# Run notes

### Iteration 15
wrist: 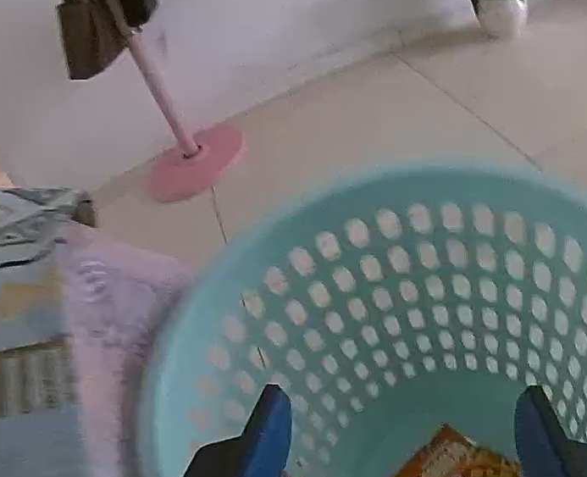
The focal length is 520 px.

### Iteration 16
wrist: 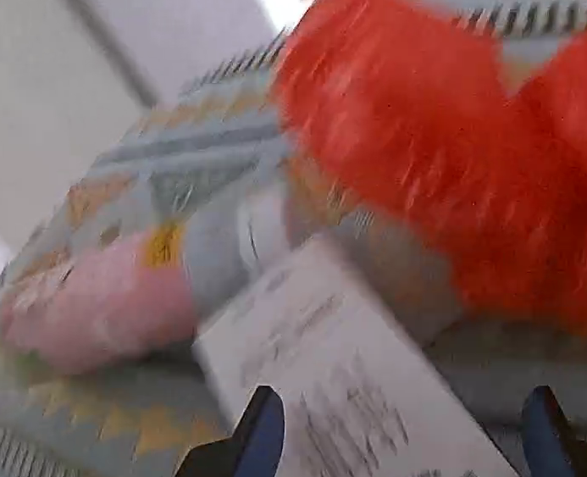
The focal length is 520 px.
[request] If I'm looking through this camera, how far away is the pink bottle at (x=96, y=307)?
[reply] About 199 mm.
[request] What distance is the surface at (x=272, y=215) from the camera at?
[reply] About 172 mm.
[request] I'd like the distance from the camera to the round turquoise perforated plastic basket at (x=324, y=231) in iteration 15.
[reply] About 322 mm.
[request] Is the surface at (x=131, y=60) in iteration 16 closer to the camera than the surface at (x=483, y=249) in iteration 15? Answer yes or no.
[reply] No.
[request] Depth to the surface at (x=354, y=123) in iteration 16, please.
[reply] About 119 mm.
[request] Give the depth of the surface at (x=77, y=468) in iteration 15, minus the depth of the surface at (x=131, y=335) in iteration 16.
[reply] -42 mm.
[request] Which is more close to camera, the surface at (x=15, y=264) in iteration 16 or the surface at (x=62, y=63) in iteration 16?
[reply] The surface at (x=15, y=264) in iteration 16.
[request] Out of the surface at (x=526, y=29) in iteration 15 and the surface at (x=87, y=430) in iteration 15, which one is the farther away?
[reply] The surface at (x=526, y=29) in iteration 15.
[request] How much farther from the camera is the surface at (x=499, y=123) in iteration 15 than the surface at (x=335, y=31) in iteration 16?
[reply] 1212 mm.
